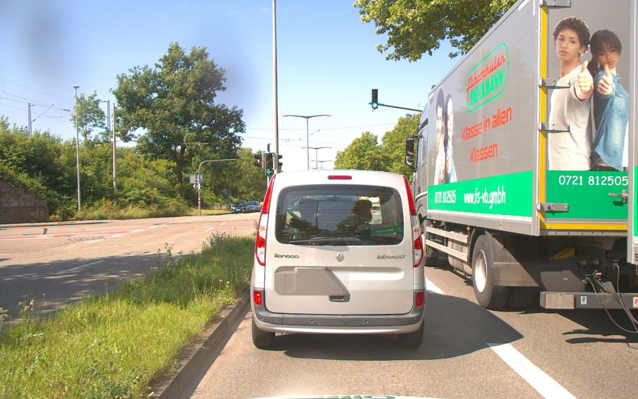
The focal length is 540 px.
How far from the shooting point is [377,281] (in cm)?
493

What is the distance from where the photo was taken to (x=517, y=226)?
5.93 m

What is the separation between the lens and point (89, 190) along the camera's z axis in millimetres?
45510

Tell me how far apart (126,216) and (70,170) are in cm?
610

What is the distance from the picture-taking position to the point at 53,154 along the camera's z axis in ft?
151

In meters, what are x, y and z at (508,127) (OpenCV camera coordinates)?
(2.08, -0.74, 6.05)

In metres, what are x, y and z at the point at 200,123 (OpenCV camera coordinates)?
(-17.50, -9.79, 76.06)

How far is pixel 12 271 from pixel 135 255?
3471 millimetres

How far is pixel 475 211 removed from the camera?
8078 millimetres

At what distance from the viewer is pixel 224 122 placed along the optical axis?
73.2 m

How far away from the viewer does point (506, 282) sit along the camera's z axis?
6.97 m

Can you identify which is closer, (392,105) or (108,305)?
(108,305)

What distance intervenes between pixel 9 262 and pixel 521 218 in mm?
15018

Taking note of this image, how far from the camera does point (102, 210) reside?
44.3 metres

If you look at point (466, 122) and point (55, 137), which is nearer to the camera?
point (466, 122)

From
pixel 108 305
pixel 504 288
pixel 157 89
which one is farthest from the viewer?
pixel 157 89

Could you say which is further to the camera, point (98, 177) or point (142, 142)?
point (142, 142)

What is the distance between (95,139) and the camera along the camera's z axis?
180 ft

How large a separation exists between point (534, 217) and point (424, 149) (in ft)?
21.5

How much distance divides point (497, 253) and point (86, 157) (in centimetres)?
4894

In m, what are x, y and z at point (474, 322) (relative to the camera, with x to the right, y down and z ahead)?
(1.85, 1.49, 6.64)

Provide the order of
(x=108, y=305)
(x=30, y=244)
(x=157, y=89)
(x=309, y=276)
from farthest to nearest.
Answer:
(x=157, y=89), (x=30, y=244), (x=108, y=305), (x=309, y=276)

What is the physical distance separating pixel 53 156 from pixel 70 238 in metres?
24.4
